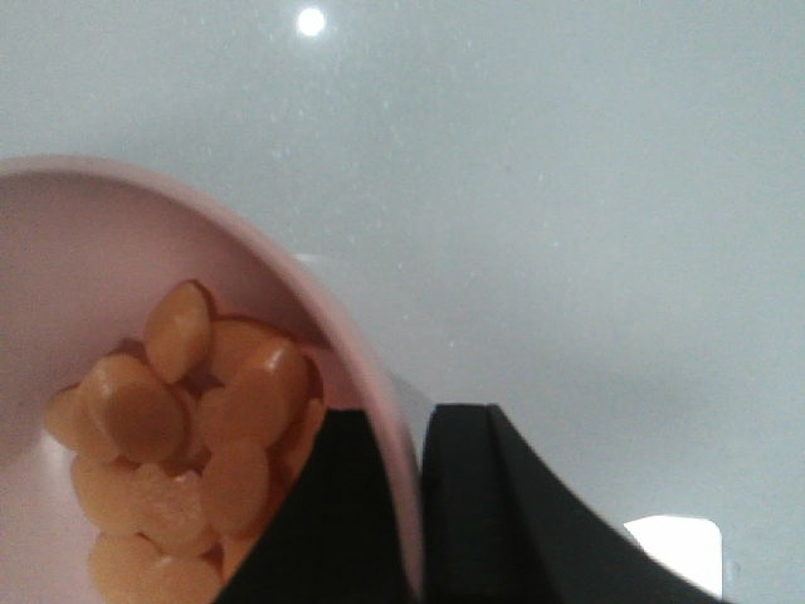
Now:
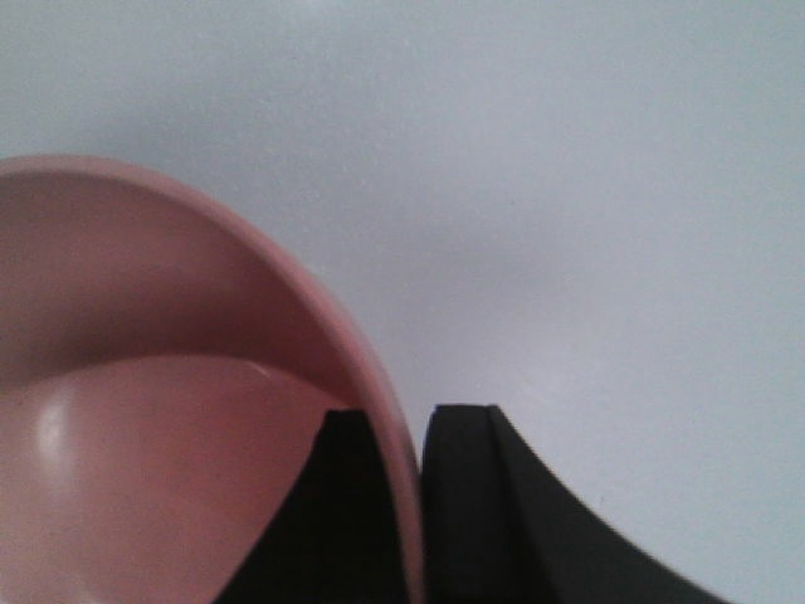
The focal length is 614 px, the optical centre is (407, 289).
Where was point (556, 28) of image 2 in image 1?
out of view
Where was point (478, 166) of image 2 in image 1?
[434, 157]
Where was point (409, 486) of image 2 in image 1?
on the gripper
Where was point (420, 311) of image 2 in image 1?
[402, 354]
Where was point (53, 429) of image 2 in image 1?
out of view
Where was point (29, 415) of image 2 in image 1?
out of view
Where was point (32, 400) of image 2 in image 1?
out of view
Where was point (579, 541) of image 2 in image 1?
on the gripper
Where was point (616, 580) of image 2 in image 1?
on the gripper
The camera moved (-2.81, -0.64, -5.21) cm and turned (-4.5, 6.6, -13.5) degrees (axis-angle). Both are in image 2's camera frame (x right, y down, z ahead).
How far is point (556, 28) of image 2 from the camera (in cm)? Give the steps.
Match in image 1: out of view, so can't triangulate
Estimated depth ≈ 23.1 cm
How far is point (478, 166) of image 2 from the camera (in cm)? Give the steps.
Match in image 1: (434, 157)
Lens distortion: small
Without the rotation = (434, 157) rotated by (4.5, -6.6, 13.5) degrees = (400, 108)
Disparity in x = 400 − 478 = -78 px
Pixels from centre = 400 − 407 = -7 px
Depth = (focal length × move right − pixels from centre × move ahead) ÷ disparity = (614 × (-2.81) − (-7) × (-5.21)) ÷ (-78) = (-1725.34 − 36.47) ÷ (-78) = -1761.81 ÷ (-78) = 22.6 cm
